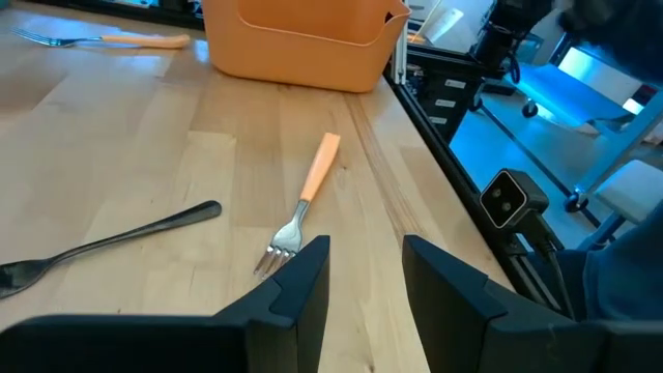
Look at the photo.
How far should the fingers shift up or down, in the wrist frame, to be in line with the dark fork located at (x=22, y=274)? Reply in plain English. Measured in the wrist cam image, the dark fork located at (x=22, y=274)'s vertical distance from the end effector's aim line is 5.9cm down.
how far ahead of the gripper tips is the cream-handled metal fork located at (x=284, y=248) along its axis
Reply in plain English. Depth-wise, along the approach, the cream-handled metal fork located at (x=284, y=248) lies in front of the fingers by 12.8cm.
To center the gripper on the dark fork located at (x=22, y=274), go left or right? Reply in plain English. The side of the gripper that the dark fork located at (x=22, y=274) is on is the left.
What lateral offset separates the cream-handled metal fork located at (x=284, y=248) from the gripper's fingertips? Reply in plain English. Measured left/right from the fingertips, the cream-handled metal fork located at (x=284, y=248) sits 4.9cm left.
Ignoring left-right and up-down, how far ahead of the fingers along the tool axis is the dark fork located at (x=22, y=274)? Reply in plain English. Projected onto the approach axis, the distance from the fingertips to the dark fork located at (x=22, y=274) comes to 7.2cm.
